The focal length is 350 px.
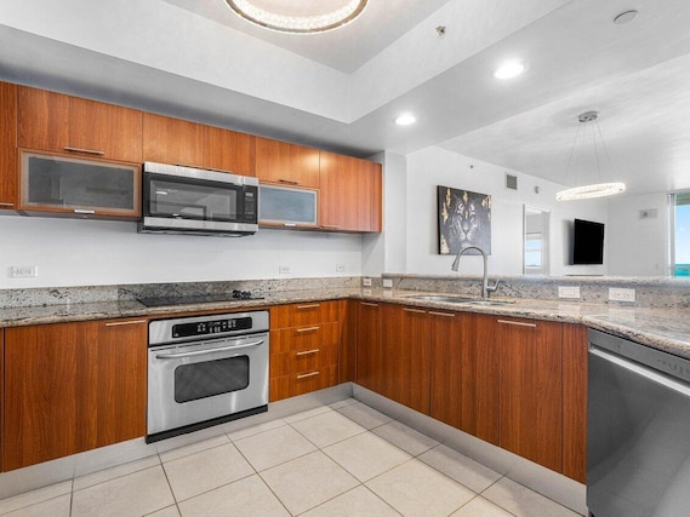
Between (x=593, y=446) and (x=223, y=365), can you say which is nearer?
(x=593, y=446)

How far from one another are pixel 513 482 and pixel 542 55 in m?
2.27

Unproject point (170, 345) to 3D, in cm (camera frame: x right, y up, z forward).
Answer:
(-105, -52, 212)

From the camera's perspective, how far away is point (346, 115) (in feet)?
9.39

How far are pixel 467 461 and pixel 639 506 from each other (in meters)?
0.96

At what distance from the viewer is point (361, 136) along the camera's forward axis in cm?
320

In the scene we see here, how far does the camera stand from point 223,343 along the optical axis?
2307mm

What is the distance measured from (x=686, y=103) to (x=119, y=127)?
4711 millimetres

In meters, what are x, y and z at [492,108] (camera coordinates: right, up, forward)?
(1.07, 1.08, 2.57)

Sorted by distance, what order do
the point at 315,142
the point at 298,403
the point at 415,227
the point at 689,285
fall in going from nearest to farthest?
1. the point at 689,285
2. the point at 298,403
3. the point at 315,142
4. the point at 415,227

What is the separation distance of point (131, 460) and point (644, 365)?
2.55 meters

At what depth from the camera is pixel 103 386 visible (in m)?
1.92

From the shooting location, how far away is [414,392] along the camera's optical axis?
7.90ft

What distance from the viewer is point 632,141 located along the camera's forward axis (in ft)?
14.0

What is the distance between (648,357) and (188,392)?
229 centimetres

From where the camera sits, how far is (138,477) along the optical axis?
1890mm

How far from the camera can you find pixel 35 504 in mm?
1680

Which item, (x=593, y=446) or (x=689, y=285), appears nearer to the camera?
(x=593, y=446)

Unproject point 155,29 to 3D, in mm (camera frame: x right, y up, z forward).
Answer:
(-1092, 1322, 2033)

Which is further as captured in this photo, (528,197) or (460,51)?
(528,197)

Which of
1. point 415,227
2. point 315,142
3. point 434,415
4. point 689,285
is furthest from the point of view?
point 415,227

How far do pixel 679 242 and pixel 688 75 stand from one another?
18.9 feet

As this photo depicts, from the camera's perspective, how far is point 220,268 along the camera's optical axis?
9.61 ft
